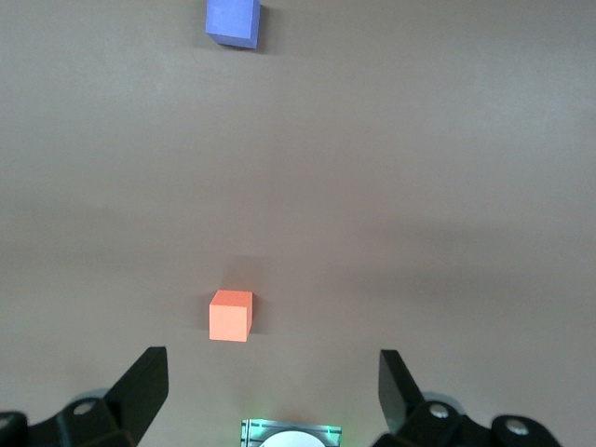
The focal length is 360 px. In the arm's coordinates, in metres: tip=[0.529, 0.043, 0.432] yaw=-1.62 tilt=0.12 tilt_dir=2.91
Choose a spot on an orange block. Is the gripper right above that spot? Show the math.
Orange block: pixel (230, 307)
Spot straight below the gripper: (296, 199)
Error right in the picture ≈ -0.107 m
Error up in the picture ≈ -0.164 m
Picture right, in the arm's axes = (cos(yaw), sin(yaw)) = (cos(-1.62), sin(-1.62)) = (-0.049, -0.999)
Picture up, in the arm's axes = (-sin(yaw), cos(yaw)) = (0.999, -0.049)
Move = error right · picture right + error up · picture up = -0.107 · (-0.049, -0.999) + (-0.164) · (0.999, -0.049) = (-0.159, 0.115) m
Goal = tip + move = (0.529, 0.043) + (-0.159, 0.115) = (0.370, 0.158) m
Length of the move = √((-0.159)² + 0.115²) = 0.196 m
Lined up (within 0.02 m)? 0.196 ≥ 0.02, so no
